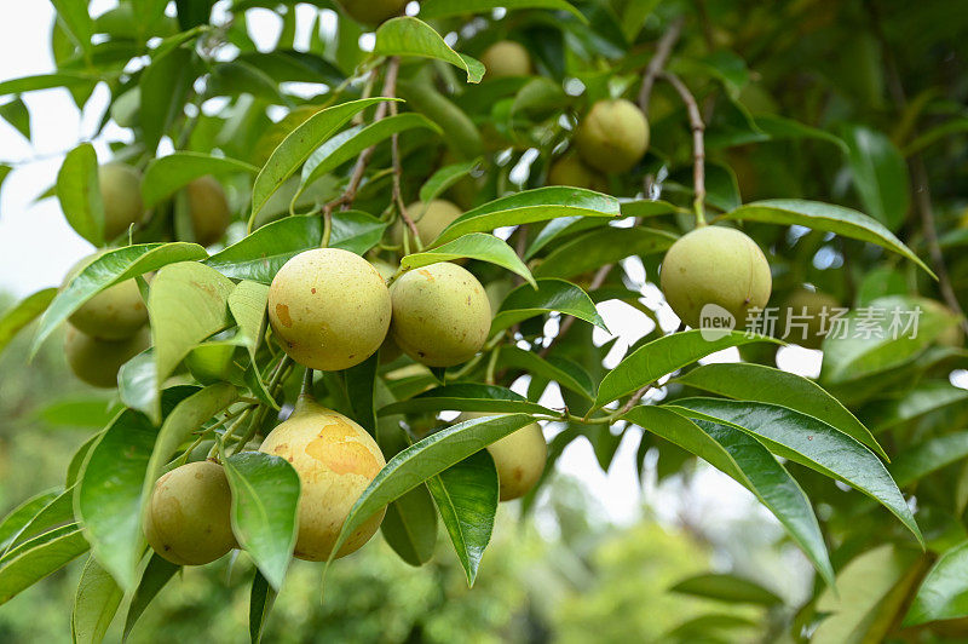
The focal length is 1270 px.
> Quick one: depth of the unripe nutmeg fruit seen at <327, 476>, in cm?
53.0 cm
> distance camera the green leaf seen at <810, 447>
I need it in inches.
22.5 in
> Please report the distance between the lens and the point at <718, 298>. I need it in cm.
66.0 cm
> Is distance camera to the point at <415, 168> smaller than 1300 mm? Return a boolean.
true
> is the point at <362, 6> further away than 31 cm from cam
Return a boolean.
true
